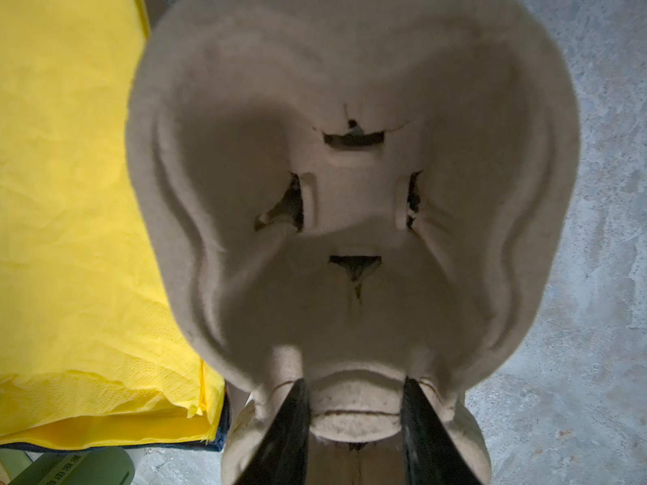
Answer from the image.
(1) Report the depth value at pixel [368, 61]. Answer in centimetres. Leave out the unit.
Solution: 5.6
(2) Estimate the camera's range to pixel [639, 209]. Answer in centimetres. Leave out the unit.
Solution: 14.0
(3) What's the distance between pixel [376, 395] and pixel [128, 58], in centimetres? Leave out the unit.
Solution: 13.1
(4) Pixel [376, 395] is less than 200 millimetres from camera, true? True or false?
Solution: True
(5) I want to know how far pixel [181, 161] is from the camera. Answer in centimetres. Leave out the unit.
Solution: 6.7
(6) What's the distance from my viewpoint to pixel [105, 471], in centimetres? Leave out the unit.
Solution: 22.7
